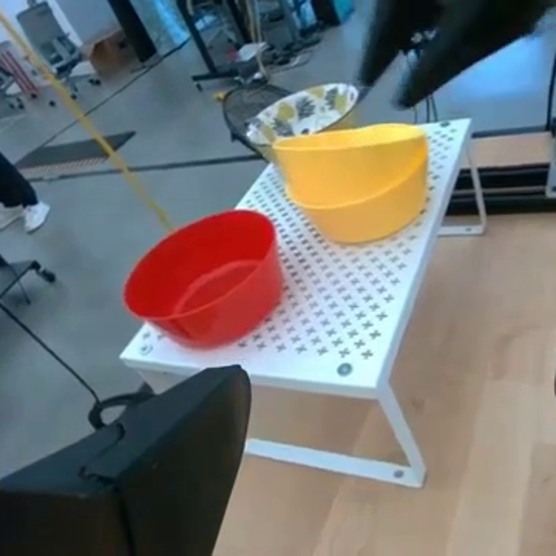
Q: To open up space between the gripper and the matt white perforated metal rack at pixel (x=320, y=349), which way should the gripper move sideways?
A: right
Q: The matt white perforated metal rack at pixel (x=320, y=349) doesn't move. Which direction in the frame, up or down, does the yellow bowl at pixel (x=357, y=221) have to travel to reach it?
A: down
